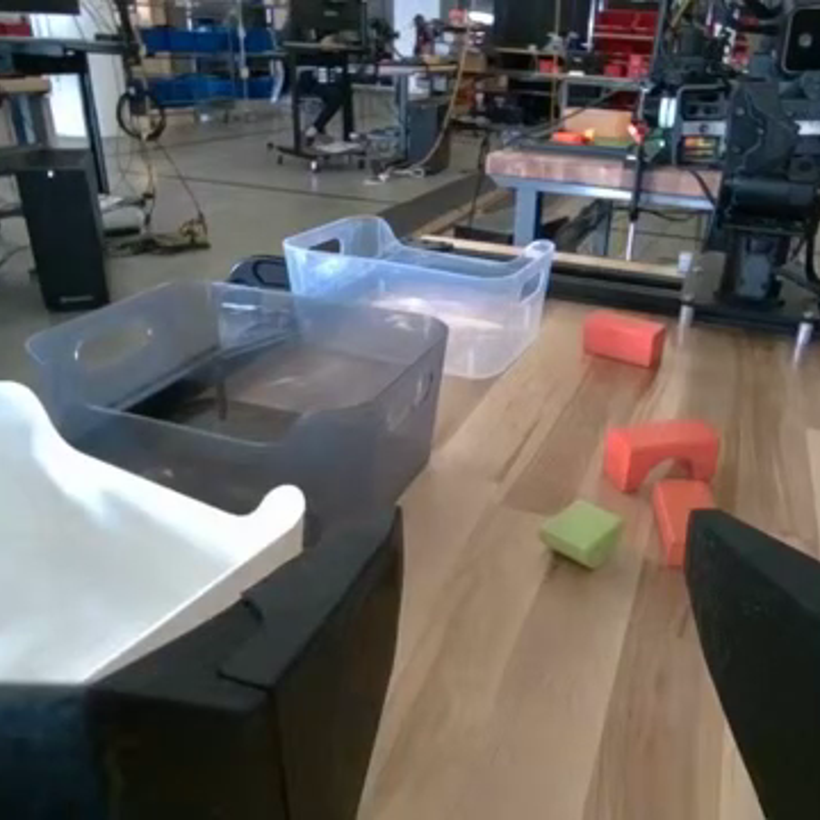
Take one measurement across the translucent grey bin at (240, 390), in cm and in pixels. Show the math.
Real size ~ 21.3 cm
Edges: (42, 372), (433, 426)
Apparent size = sqrt((433 - 42)**2 + (426 - 372)**2) = 395 px
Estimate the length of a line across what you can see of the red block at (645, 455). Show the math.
Real size ~ 6.7 cm
Edges: (605, 462), (718, 445)
Apparent size = sqrt((718 - 605)**2 + (462 - 445)**2) = 114 px
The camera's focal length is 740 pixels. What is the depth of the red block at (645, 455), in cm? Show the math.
Distance = focal length * real size / apparent size = 740 * 6.7 / 114 = 43.5 cm
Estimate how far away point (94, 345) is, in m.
0.430
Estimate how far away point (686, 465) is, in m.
0.444
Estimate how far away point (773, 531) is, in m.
0.404
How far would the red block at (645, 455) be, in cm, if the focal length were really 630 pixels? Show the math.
Distance = focal length * real size / apparent size = 630 * 6.7 / 114 = 37.0 cm
